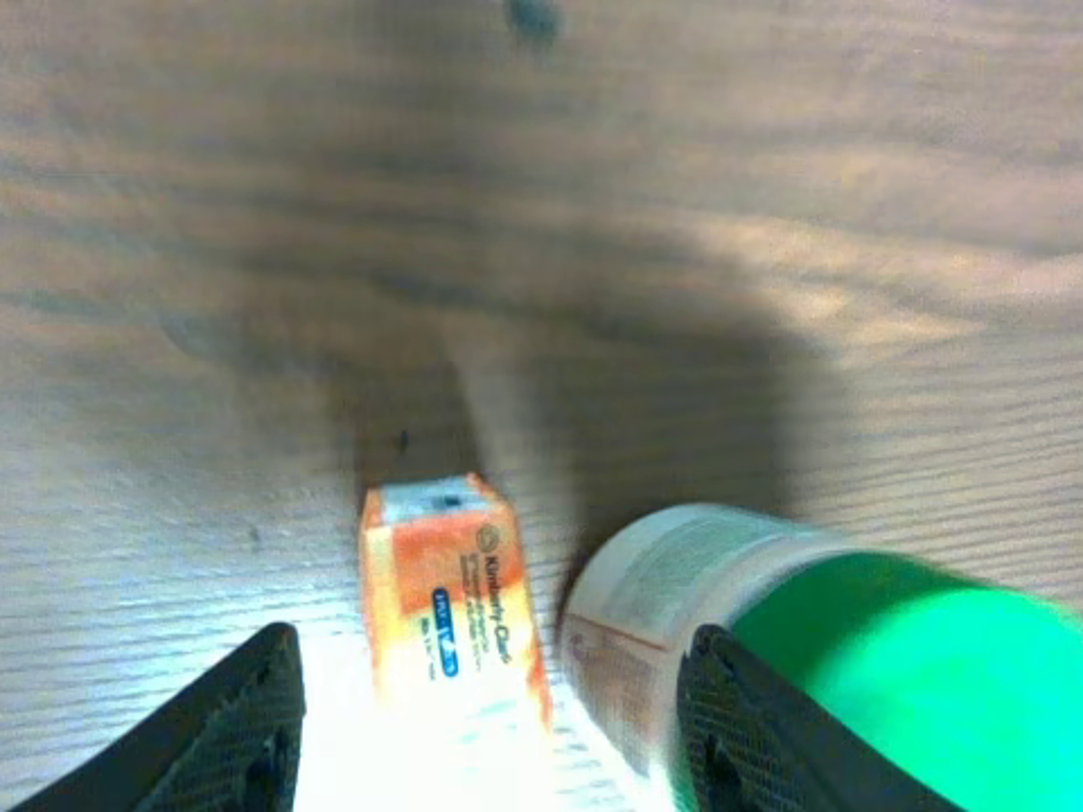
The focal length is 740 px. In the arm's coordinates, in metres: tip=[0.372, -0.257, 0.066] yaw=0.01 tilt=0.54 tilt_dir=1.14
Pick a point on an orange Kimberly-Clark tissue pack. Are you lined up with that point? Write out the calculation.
Orange Kimberly-Clark tissue pack: at (459, 664)
Spot straight below the gripper: (445, 620)
Gap right in the image ≈ 0.002 m
Gap up in the image ≈ -0.007 m
Image right, in the arm's axes = (cos(yaw), sin(yaw)) = (cos(0.01), sin(0.01)) = (1.000, 0.010)
Image up, in the arm's axes = (-sin(yaw), cos(yaw)) = (-0.010, 1.000)
Move = gap right · image right + gap up · image up = 0.002 · (1.000, 0.010) + (-0.007) · (-0.010, 1.000) = (0.002, -0.007) m
New position = tip + move = (0.372, -0.257) + (0.002, -0.007) = (0.374, -0.264) m
Length of the move = √(0.002² + (-0.007)²) = 0.007 m
Lined up (within 0.02 m)? 0.007 < 0.02, so yes
